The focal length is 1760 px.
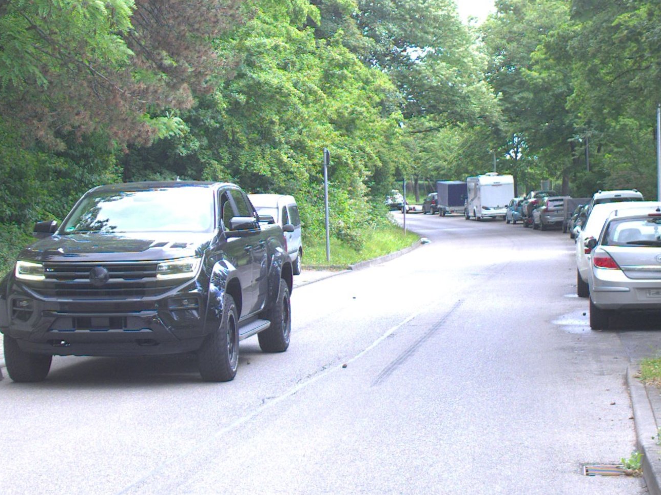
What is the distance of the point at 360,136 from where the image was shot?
45612 millimetres

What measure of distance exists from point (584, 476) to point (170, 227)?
30.1 feet

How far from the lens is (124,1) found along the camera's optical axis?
84.0 feet

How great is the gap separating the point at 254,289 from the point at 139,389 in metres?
1.63

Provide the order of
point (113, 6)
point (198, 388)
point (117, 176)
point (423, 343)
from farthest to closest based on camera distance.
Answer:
1. point (117, 176)
2. point (113, 6)
3. point (423, 343)
4. point (198, 388)

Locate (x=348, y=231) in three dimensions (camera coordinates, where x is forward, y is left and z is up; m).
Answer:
(52.31, -0.54, 0.47)

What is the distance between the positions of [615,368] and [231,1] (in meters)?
14.7

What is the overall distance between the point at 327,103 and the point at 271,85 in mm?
3932

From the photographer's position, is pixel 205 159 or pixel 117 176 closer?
pixel 117 176

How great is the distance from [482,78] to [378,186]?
69.7ft

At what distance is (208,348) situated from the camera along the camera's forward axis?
1540cm

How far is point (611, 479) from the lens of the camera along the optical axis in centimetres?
1006

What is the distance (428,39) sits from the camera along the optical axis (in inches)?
3148

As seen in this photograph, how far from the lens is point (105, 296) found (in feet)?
50.0

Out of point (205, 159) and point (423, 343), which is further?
point (205, 159)

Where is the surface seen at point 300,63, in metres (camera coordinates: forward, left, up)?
(49.97, 0.83, 5.22)

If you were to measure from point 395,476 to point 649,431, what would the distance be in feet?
8.03

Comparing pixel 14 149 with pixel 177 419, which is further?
pixel 14 149

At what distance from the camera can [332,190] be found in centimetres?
4813

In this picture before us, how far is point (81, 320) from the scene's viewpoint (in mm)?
15173

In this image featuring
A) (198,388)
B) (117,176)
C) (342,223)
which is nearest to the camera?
(198,388)

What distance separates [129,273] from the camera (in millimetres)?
15185

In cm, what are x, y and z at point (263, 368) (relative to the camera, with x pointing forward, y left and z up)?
(1693, 64, -116)
